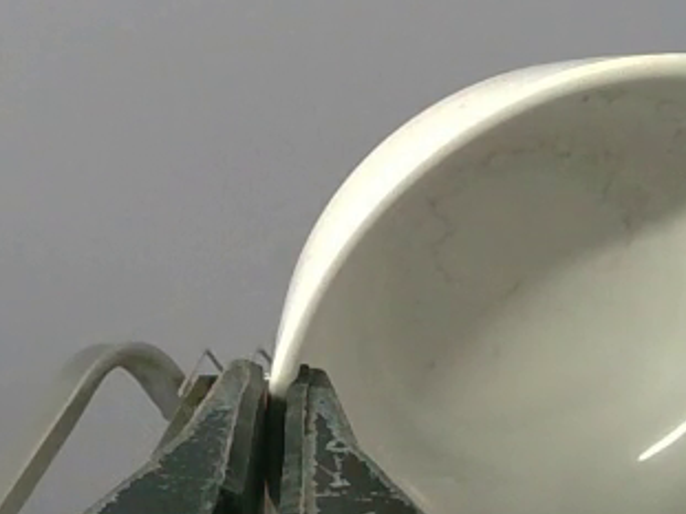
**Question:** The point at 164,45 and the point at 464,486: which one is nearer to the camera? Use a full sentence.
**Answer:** Between the point at 164,45 and the point at 464,486, the one more in the foreground is the point at 464,486.

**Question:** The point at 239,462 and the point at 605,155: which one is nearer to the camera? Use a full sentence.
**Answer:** Between the point at 239,462 and the point at 605,155, the one more in the foreground is the point at 239,462.

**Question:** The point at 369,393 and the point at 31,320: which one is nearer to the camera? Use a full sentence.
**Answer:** Between the point at 369,393 and the point at 31,320, the one more in the foreground is the point at 369,393.

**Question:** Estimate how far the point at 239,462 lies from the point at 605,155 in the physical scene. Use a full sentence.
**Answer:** The distance from the point at 605,155 to the point at 239,462 is 0.088 m.

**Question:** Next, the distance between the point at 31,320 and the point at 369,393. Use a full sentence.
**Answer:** The Euclidean distance from the point at 31,320 to the point at 369,393 measures 0.465 m.

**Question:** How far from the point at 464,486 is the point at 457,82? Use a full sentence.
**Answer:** The point at 457,82 and the point at 464,486 sit about 0.371 m from each other.

